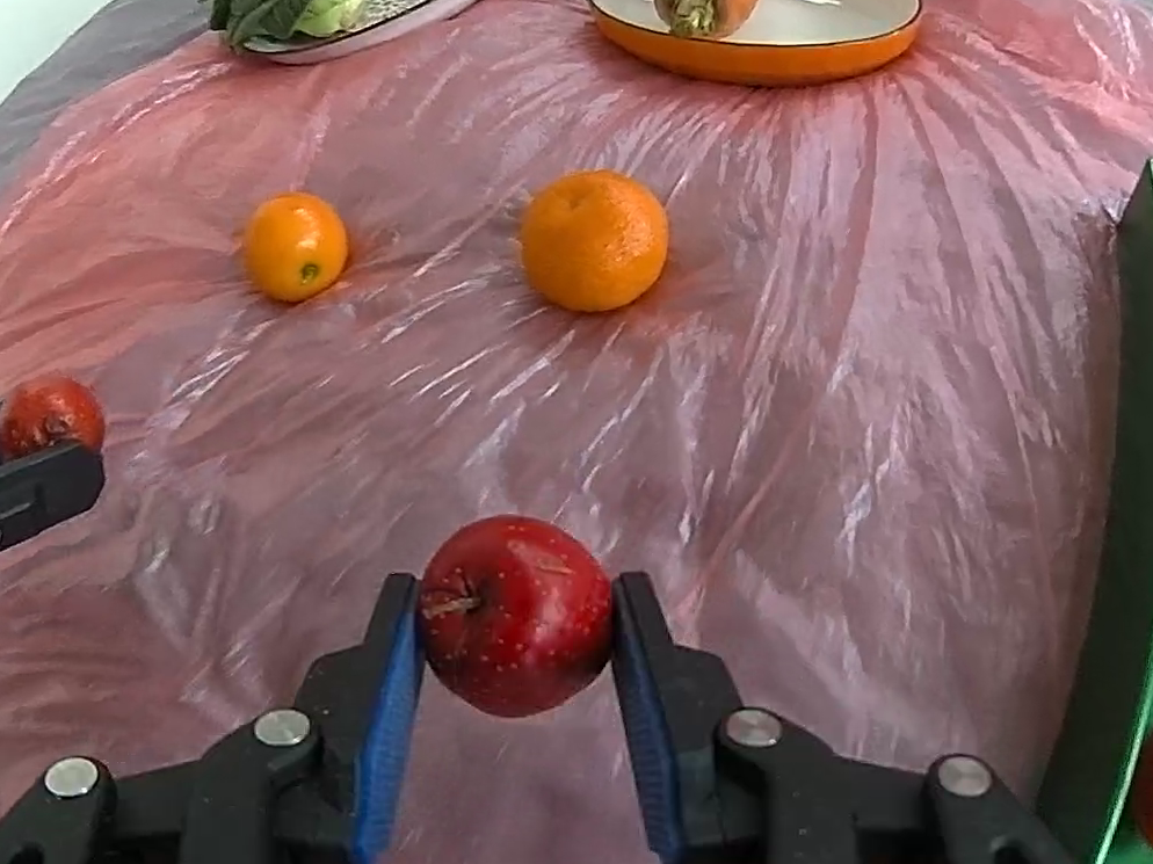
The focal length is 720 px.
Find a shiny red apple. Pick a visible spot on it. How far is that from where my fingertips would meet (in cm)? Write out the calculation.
Where the fingertips would meet: pixel (520, 605), depth ≈ 12.9 cm
Shiny red apple: pixel (516, 615), depth ≈ 9.9 cm
Ahead = object depth - fingertip depth = 9.9 - 12.9 = -3.0 cm
Right of the fingertips ≈ -0.1 cm
Down from the fingertips ≈ -0.7 cm
Distance = √(ahead² + right² + down²) = √((-3.0)² + (-0.1)² + (-0.7)²) = 3.1 cm
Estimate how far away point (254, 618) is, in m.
0.17
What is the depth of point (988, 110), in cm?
22.1
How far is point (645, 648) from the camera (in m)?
0.09
